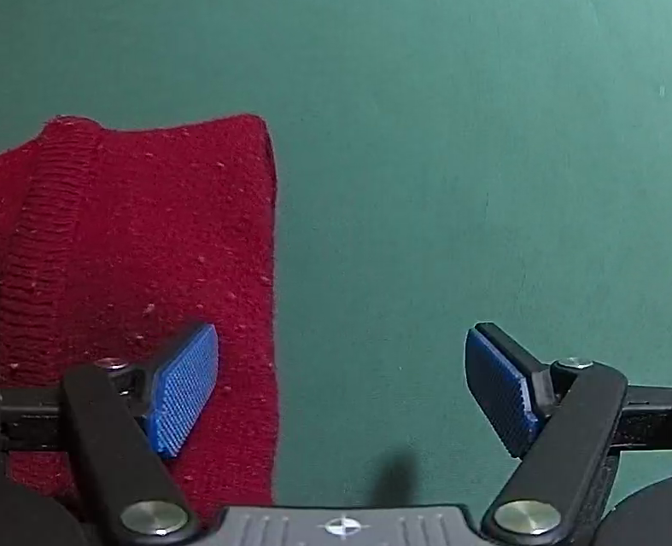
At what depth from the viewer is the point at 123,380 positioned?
0.10m

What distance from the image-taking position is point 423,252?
236mm

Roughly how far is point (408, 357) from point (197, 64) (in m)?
0.18

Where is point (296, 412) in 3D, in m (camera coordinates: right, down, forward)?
(-0.014, 0.051, 0.228)

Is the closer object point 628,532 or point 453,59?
point 628,532

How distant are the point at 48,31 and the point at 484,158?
282 mm

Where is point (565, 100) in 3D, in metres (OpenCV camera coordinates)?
(0.093, -0.068, 0.239)

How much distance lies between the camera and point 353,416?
22.1cm

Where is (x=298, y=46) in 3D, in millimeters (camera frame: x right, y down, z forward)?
(-18, -106, 287)

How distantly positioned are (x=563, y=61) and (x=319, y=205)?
4.68 inches

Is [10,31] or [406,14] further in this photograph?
[10,31]

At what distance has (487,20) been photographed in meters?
0.26

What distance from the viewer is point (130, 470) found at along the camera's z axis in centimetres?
7.1

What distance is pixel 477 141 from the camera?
244 millimetres

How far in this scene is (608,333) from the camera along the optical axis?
205mm

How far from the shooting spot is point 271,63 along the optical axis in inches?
11.34

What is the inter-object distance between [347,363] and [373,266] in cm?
3.8

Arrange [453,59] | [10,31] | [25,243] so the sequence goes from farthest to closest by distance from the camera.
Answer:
1. [10,31]
2. [453,59]
3. [25,243]

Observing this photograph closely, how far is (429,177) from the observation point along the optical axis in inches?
9.66

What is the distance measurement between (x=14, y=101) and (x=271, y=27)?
0.542 ft

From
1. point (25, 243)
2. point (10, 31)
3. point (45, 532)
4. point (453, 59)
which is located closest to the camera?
point (45, 532)

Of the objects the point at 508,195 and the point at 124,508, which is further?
the point at 508,195

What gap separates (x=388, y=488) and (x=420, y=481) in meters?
0.01
